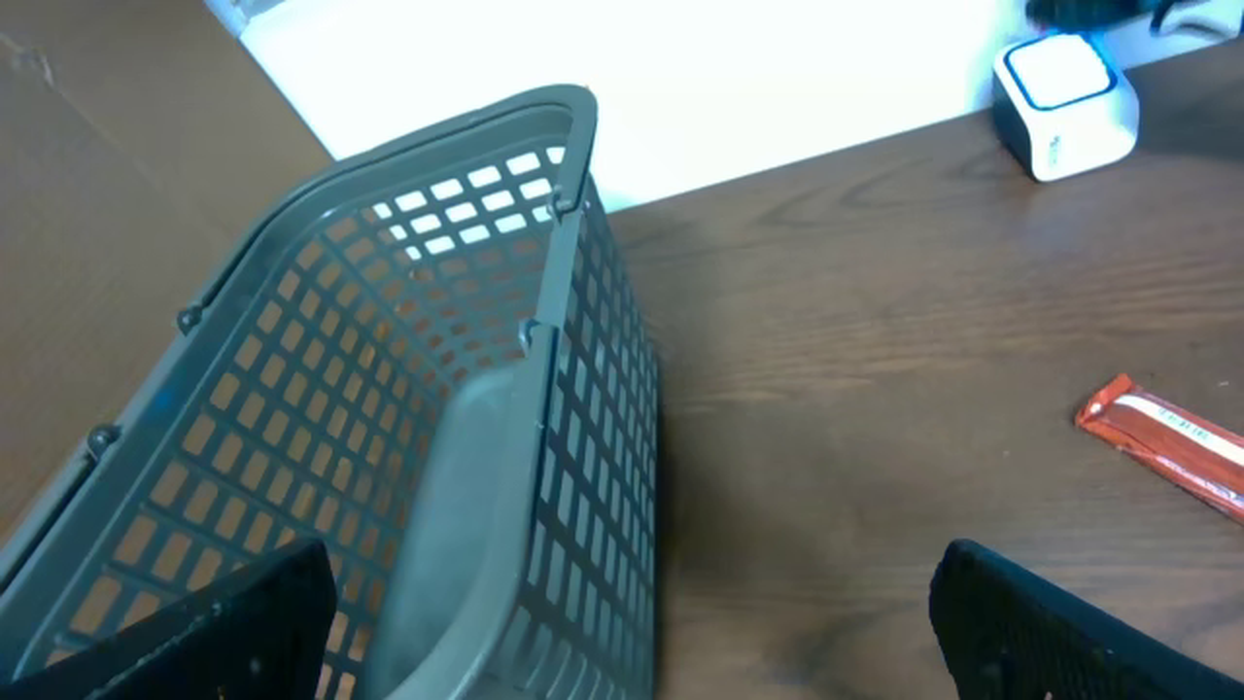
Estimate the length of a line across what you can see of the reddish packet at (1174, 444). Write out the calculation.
Physical size ≈ 4.2 cm
Endpoints: (1158, 471), (1192, 414)
Apparent size = √((1192 - 1158)² + (471 - 414)²) = 66 px
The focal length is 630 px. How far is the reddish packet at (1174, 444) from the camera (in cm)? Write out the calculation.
Depth = focal length × physical size / apparent size = 630 × 4.2 / 66 = 40.1 cm
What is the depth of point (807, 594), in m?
0.430
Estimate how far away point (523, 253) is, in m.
0.558
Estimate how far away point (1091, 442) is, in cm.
42.6
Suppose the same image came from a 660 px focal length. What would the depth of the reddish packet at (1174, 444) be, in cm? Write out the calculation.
Depth = focal length × physical size / apparent size = 660 × 4.2 / 66 = 42.0 cm
